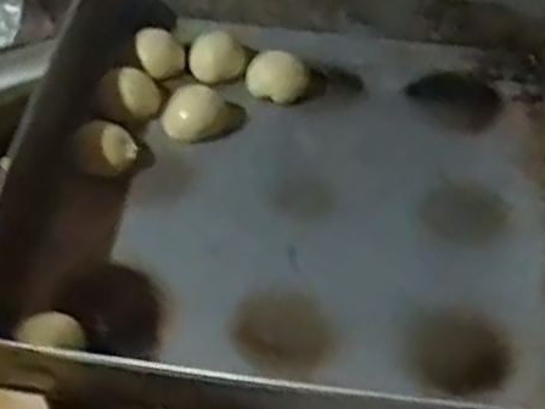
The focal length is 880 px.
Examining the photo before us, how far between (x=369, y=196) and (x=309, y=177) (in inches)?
2.06

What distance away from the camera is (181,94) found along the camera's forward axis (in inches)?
29.08

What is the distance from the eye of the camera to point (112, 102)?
74.0cm

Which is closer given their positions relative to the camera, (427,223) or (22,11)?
(427,223)

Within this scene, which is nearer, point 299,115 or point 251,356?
point 251,356

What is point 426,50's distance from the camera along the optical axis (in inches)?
31.63

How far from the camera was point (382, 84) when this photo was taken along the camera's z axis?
78.2 cm

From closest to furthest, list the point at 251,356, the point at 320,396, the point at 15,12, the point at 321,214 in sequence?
the point at 320,396
the point at 251,356
the point at 321,214
the point at 15,12

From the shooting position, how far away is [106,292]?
24.71 inches

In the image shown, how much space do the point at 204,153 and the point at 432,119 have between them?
19.5 centimetres

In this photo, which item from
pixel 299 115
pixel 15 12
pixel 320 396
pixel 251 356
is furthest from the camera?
pixel 15 12

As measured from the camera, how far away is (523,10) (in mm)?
758

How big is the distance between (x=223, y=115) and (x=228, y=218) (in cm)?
11.0

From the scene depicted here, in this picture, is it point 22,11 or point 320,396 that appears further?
point 22,11

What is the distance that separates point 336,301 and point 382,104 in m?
0.214

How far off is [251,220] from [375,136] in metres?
0.135

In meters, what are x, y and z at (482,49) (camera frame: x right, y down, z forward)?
(0.195, -0.144, 0.820)

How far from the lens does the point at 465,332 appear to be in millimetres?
608

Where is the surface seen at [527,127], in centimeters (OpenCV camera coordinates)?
(21.5, -6.5, 74.7)

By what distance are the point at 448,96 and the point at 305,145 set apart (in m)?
0.135

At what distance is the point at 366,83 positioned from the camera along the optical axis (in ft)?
2.562

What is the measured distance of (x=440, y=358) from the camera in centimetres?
60.1

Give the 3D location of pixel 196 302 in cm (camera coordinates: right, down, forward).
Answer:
(-5.4, 7.0, 62.9)
